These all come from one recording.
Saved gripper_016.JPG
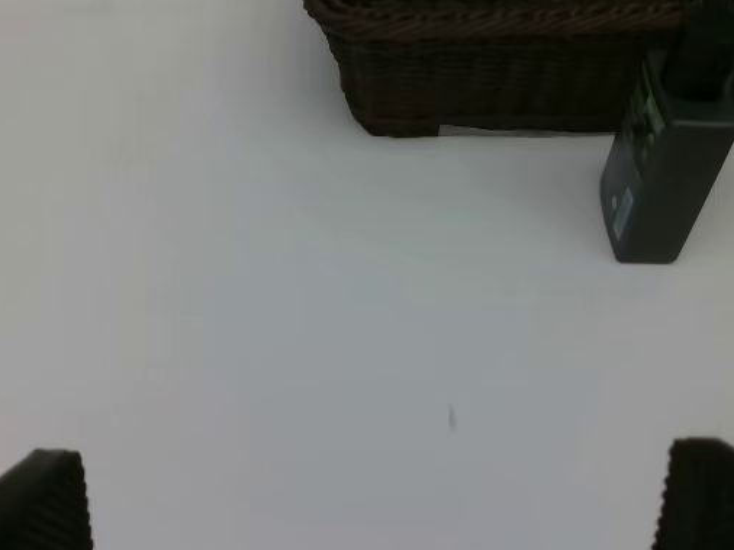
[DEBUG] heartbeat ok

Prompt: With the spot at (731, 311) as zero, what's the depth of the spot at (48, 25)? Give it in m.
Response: 0.129

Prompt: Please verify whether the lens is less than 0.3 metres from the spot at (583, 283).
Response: No.

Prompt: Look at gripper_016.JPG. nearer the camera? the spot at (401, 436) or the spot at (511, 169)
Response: spot at (401, 436)

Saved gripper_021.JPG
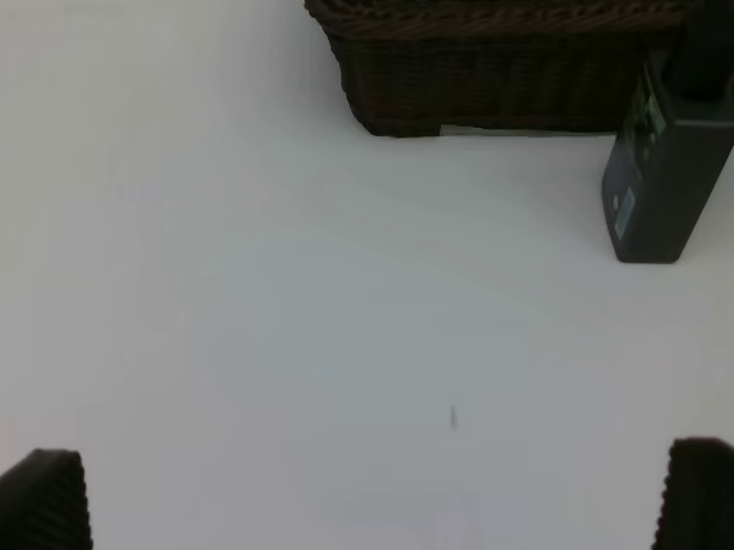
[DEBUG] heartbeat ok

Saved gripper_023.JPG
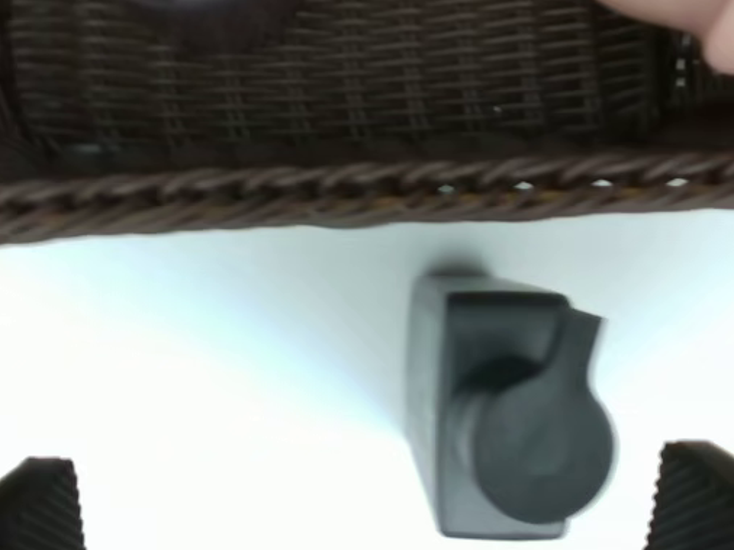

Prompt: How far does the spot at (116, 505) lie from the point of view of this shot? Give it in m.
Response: 0.316

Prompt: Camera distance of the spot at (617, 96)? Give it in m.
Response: 0.305

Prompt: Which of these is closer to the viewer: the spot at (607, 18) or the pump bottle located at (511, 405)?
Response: pump bottle located at (511, 405)

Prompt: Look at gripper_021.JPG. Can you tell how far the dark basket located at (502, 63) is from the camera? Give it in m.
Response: 0.483

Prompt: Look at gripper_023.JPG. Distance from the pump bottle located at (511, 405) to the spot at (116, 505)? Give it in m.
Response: 0.184

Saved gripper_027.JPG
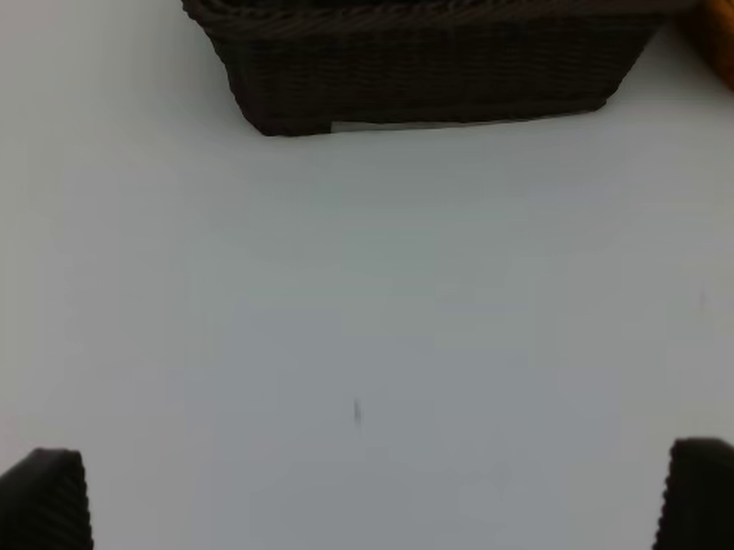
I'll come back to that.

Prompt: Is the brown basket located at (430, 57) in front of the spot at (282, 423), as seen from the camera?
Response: No.

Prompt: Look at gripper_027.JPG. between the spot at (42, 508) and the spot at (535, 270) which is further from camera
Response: spot at (535, 270)

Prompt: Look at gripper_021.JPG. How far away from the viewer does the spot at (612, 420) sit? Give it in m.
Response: 0.421

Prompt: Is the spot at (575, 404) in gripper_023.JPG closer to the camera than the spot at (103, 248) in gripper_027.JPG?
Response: Yes.

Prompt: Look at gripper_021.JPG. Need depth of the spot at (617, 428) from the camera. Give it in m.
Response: 0.418

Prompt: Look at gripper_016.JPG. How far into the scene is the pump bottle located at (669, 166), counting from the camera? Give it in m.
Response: 0.422

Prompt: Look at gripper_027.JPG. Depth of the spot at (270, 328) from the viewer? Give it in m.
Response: 0.446

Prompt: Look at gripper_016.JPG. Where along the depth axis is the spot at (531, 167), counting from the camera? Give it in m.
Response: 0.527

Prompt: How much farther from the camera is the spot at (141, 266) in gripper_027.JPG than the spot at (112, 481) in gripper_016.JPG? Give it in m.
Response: 0.075

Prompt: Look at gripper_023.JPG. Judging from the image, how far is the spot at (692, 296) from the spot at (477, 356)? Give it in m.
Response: 0.140

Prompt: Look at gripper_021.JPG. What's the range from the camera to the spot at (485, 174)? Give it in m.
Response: 0.520

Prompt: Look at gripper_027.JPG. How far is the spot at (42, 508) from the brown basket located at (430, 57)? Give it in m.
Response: 0.420

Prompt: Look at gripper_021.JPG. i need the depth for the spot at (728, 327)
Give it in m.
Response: 0.458

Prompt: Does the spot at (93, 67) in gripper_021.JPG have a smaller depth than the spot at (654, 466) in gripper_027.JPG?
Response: No.

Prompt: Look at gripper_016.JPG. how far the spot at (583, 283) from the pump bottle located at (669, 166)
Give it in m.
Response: 0.080

